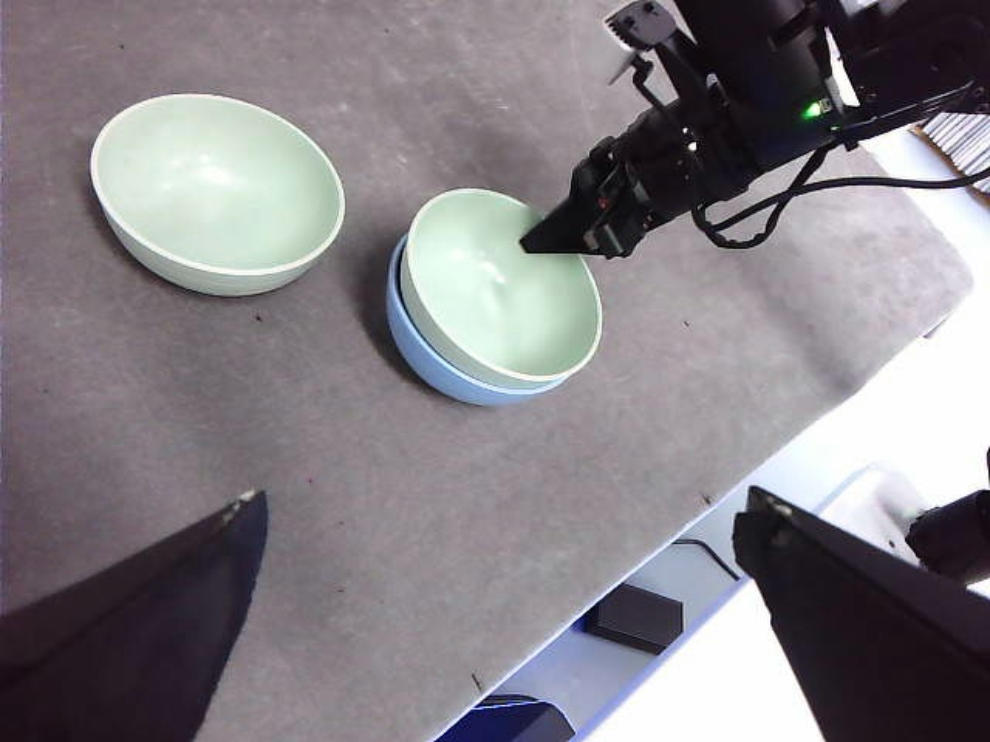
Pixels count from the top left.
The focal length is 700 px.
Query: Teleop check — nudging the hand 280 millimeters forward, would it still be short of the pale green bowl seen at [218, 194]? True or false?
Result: true
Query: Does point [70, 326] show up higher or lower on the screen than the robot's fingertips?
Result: higher
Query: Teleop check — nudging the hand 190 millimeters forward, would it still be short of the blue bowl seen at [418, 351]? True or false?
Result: true
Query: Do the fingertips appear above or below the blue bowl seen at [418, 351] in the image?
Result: below
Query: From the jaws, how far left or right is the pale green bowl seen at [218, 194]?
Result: 188 millimeters to the left
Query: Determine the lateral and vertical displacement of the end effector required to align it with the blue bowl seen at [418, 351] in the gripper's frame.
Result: 52 millimeters to the left, 63 millimeters down
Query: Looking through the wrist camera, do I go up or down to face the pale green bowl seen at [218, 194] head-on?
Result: up
